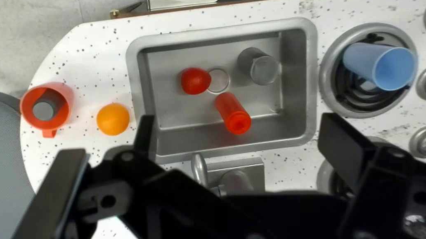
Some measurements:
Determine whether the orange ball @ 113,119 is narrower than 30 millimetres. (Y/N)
N
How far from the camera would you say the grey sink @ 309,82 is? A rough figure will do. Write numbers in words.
Three hundred ninety-nine millimetres
